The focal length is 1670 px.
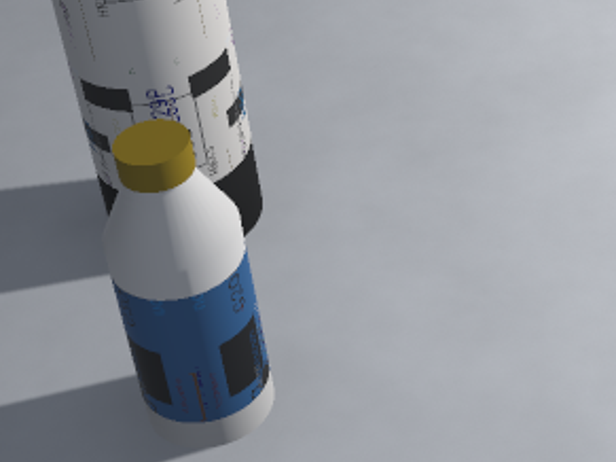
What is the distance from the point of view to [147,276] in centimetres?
64.3

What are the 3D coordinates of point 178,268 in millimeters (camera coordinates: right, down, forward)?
(-49, 14, 640)

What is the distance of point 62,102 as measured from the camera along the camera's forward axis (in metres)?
0.920

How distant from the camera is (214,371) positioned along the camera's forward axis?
67.5 centimetres

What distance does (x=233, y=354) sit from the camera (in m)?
0.676

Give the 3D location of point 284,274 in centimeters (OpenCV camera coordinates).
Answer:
(-1.1, 2.0, 78.1)

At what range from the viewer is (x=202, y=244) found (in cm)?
64.1

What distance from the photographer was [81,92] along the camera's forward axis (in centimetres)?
75.6

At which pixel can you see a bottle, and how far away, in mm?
(185,291), 647 mm

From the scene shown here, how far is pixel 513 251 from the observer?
772 millimetres

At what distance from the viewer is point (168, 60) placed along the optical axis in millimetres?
730
